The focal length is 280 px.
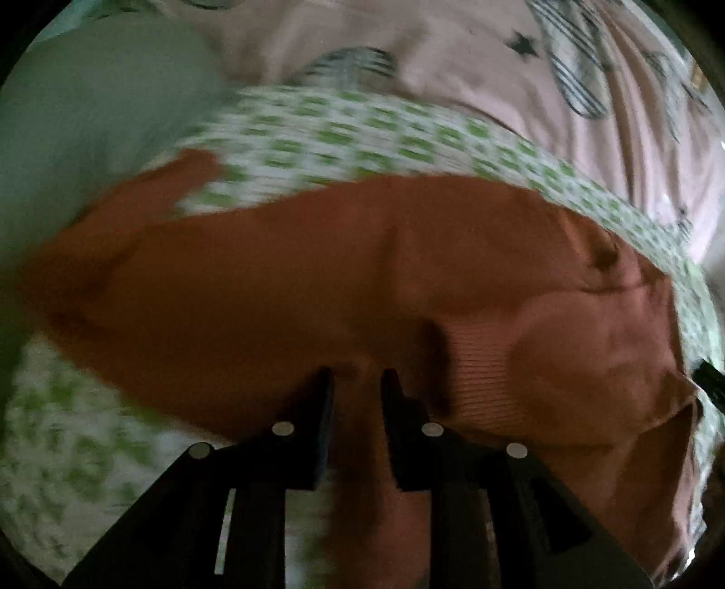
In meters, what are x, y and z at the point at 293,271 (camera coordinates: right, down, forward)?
(-0.038, -0.020, 0.162)

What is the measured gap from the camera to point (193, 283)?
0.149 meters

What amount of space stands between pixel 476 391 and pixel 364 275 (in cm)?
9.2

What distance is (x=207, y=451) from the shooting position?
65mm

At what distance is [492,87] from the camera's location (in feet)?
0.800

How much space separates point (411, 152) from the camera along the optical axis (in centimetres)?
23.9

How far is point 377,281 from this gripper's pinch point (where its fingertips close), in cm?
6.1

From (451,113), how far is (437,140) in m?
0.073

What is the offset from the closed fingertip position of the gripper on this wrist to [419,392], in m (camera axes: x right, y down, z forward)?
(0.030, 0.008, -0.002)

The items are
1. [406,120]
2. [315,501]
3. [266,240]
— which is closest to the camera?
[315,501]

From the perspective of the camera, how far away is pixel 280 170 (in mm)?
206

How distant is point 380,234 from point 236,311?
103mm

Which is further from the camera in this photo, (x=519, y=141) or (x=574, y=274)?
(x=519, y=141)

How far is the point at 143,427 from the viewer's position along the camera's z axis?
111 mm

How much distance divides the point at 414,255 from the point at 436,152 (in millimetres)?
148

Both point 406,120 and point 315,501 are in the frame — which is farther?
point 406,120

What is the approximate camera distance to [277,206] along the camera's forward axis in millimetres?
187

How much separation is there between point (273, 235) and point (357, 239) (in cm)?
5.5

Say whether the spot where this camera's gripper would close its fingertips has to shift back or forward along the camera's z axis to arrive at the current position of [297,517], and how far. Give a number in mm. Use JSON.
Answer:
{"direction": "back", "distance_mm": 24}

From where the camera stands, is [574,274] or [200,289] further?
[574,274]

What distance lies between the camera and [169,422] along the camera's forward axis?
0.116 meters

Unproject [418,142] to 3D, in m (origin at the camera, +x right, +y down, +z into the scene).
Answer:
(0.063, -0.166, 0.249)

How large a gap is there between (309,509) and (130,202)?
0.242 m

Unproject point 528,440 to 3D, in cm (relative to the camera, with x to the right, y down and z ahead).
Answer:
(8.6, 6.8, 11.0)

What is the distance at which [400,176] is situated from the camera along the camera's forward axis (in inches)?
8.10

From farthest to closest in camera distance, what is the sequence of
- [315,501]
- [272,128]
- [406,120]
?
[406,120] → [272,128] → [315,501]

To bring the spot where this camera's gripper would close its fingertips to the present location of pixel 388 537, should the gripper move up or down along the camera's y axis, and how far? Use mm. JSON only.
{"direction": "down", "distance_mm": 64}
